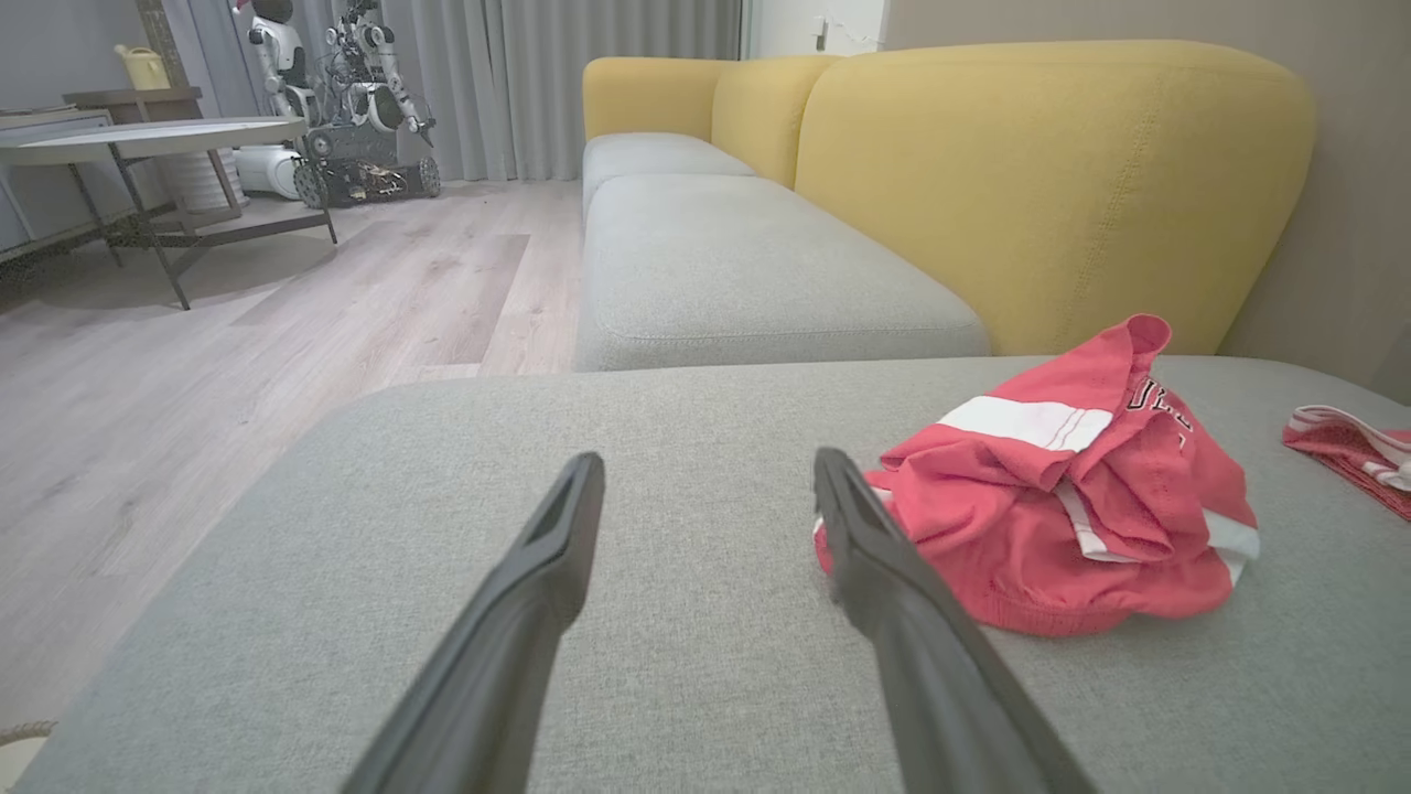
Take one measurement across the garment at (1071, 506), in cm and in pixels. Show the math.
Real span ≈ 14.8 cm
Edge pixels: (1007, 382), (1128, 616)
Span in pixels = √((1128 − 1007)² + (616 − 382)²) = 263 px
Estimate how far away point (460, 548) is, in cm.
30.0
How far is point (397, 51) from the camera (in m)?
2.95
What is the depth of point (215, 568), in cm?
29.9
